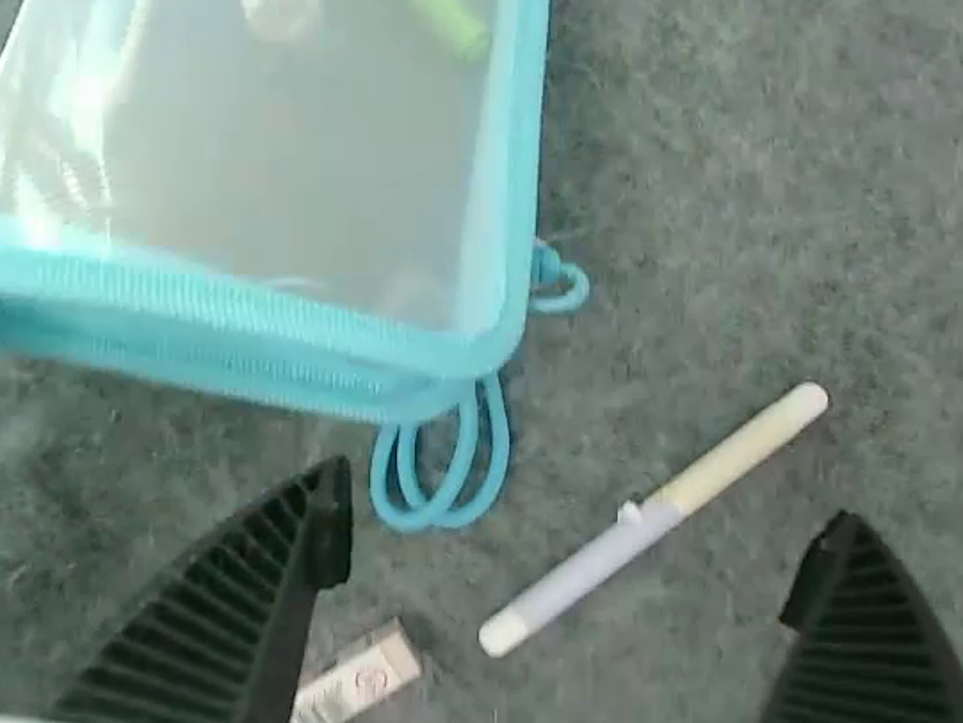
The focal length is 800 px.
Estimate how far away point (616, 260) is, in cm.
26.7
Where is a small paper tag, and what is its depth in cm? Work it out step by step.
Position in the image: (353, 690)
Edges: (330, 668), (358, 714)
Size in the image = √((358 - 330)² + (714 - 668)²) = 54 px
True size ≈ 1.8 cm
Depth = focal length · true size / size in the image = 800 · 1.8 / 54 = 26.7 cm
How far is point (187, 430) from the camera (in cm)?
25.8
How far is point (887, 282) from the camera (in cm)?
27.6
